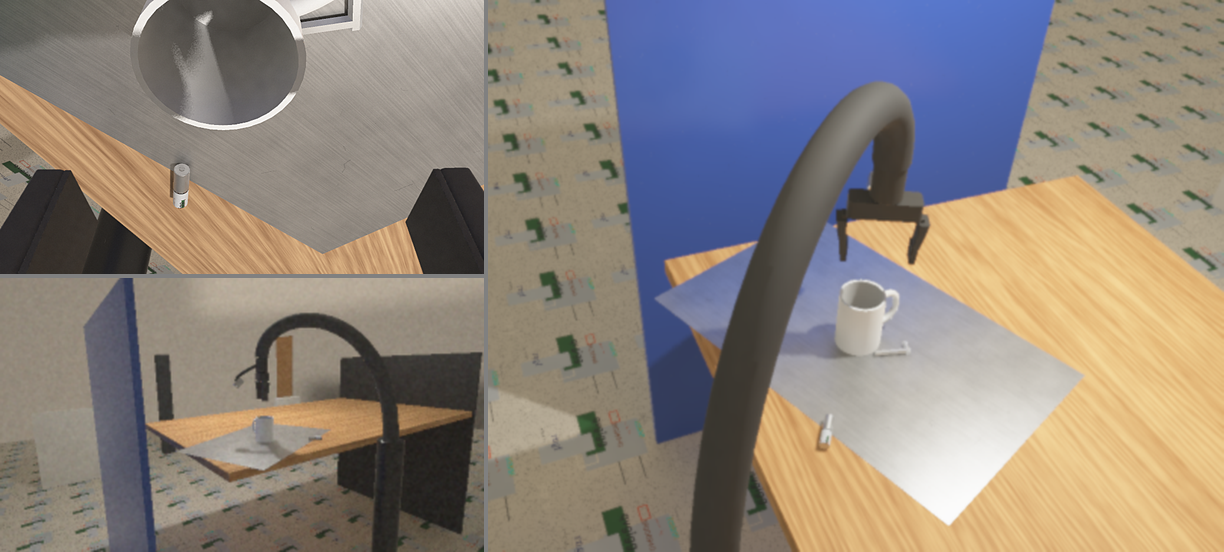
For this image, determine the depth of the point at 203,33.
The camera sees the point at 203,33 at a depth of 22.6 cm.
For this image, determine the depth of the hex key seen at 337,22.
The camera sees the hex key seen at 337,22 at a depth of 22.7 cm.
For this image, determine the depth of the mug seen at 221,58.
The camera sees the mug seen at 221,58 at a depth of 21.4 cm.
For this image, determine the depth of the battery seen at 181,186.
The camera sees the battery seen at 181,186 at a depth of 33.3 cm.
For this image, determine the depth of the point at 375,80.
The camera sees the point at 375,80 at a depth of 26.6 cm.
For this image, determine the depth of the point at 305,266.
The camera sees the point at 305,266 at a depth of 46.6 cm.
